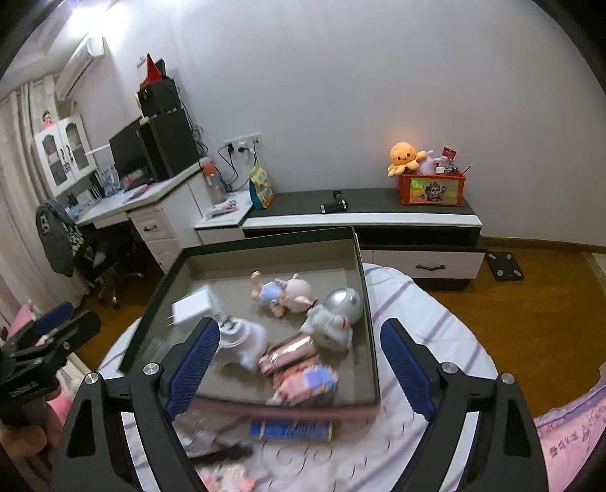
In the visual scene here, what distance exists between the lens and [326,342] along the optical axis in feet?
0.717

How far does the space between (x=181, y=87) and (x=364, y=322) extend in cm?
157.5

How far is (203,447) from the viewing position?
15.8 centimetres

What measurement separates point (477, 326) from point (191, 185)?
65.11 inches

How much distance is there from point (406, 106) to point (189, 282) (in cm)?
119.1

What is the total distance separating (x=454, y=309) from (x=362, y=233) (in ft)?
2.003

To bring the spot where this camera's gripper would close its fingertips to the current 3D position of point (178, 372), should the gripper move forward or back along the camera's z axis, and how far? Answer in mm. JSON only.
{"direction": "back", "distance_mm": 61}

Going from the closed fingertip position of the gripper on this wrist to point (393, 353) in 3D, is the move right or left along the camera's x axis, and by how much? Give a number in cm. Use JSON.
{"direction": "right", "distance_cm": 4.2}

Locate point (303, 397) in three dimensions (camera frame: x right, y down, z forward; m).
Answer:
(0.004, 0.107, 0.158)

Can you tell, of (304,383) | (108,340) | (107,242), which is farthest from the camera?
(107,242)

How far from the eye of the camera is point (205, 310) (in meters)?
0.242

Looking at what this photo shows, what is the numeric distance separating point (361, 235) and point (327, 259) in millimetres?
754

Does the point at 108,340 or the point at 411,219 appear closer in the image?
the point at 411,219

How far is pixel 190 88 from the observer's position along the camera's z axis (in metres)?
1.011

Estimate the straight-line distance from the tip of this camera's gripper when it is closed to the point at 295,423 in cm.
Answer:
11.9

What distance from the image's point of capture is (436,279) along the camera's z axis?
103.6cm

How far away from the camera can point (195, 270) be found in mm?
373

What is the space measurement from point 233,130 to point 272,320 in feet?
4.128

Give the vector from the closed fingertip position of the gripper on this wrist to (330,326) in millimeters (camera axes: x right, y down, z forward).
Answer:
(29, 25, 81)

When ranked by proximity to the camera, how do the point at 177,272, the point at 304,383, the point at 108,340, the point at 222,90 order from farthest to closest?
the point at 108,340 → the point at 222,90 → the point at 177,272 → the point at 304,383

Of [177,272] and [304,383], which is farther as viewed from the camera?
[177,272]

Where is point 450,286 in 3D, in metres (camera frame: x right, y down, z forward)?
(0.804, 0.141, 1.036)

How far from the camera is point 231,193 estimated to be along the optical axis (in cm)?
141.5

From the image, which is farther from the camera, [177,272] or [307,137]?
[307,137]

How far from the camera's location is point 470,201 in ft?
3.544

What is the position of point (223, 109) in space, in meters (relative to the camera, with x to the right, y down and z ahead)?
(-0.429, -0.861, 1.090)

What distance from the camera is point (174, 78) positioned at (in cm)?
96.9
